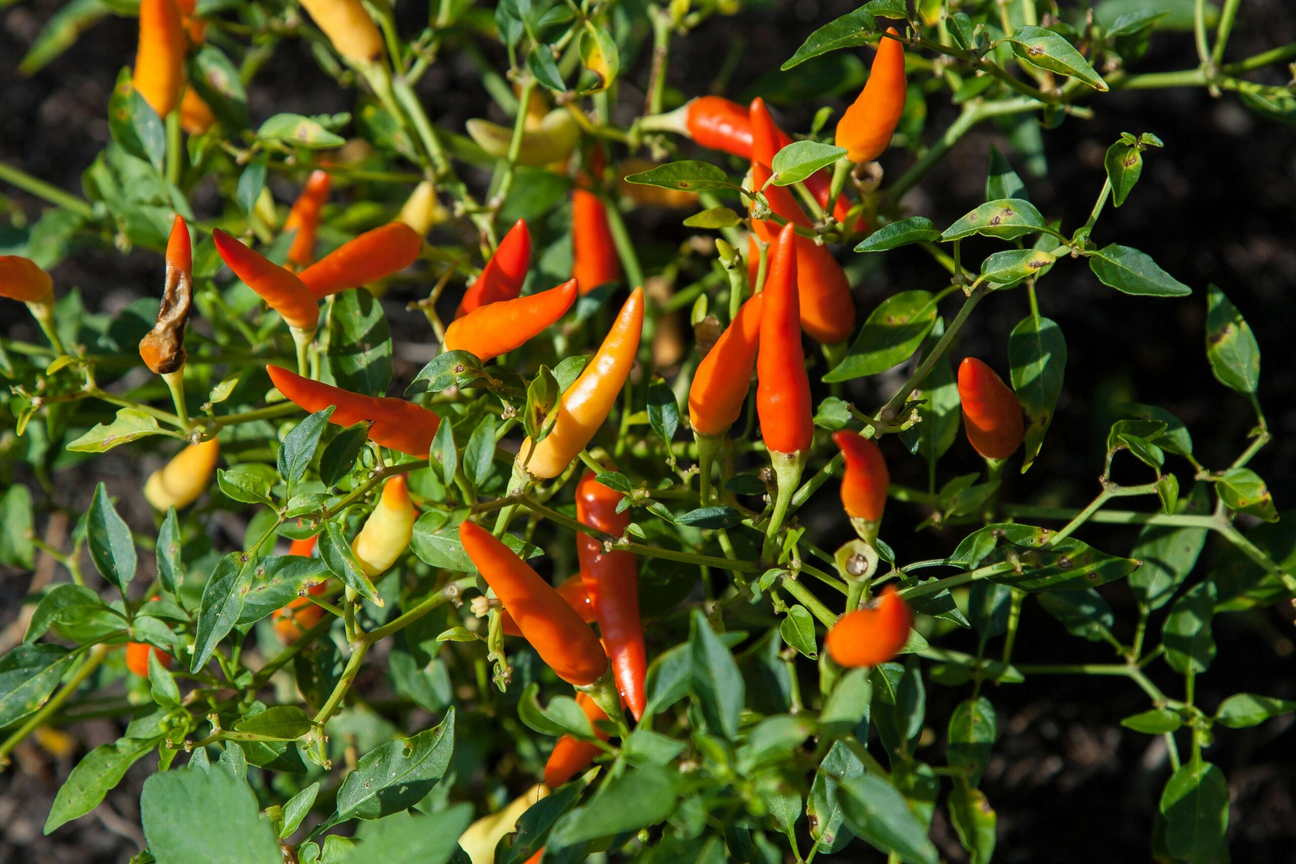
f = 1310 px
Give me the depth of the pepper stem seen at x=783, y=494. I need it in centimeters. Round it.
26 cm
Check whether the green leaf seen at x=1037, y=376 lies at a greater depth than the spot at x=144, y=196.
no
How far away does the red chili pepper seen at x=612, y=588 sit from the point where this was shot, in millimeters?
274 mm
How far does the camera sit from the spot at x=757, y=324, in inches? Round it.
10 in
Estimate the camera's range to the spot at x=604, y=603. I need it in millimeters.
274 mm
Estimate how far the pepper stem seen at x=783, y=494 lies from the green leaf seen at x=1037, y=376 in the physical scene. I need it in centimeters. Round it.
6 cm
